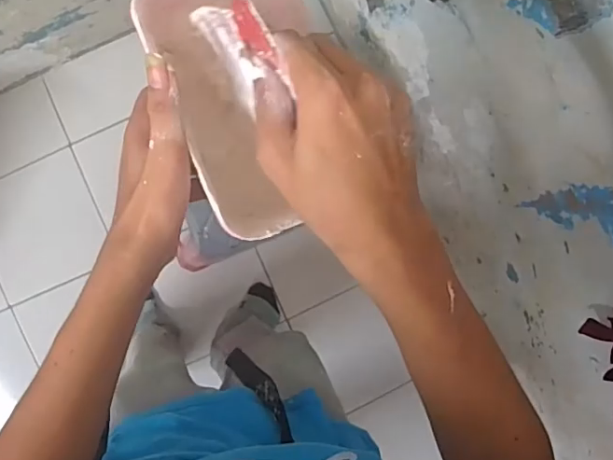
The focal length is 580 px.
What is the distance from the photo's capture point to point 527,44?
31.45 inches

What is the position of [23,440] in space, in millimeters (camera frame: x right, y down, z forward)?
(-175, 139, 319)

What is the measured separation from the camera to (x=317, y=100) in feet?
0.917

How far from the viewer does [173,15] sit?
387mm

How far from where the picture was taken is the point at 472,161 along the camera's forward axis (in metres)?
1.126

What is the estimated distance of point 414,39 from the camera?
110.1 centimetres

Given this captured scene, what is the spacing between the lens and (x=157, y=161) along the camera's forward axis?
341 millimetres

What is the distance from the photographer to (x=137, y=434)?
0.502 meters

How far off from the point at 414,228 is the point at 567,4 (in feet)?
1.872

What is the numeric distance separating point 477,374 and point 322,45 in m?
0.212

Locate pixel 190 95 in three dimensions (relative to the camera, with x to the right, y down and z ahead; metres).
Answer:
(-0.083, -0.097, 0.402)

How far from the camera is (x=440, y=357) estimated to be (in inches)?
12.95

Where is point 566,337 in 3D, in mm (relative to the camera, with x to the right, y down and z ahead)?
(528, 214, 1054)

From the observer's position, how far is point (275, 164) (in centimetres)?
30.8
